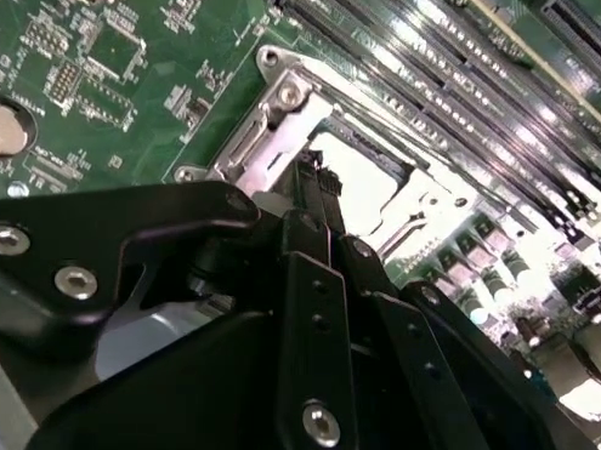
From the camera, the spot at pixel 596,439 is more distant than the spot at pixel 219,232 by 4.6 inches.
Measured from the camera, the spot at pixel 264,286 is 4.0 inches away.
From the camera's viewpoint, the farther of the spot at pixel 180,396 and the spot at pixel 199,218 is the spot at pixel 199,218.
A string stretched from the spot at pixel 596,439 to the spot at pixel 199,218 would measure 8.6 inches.
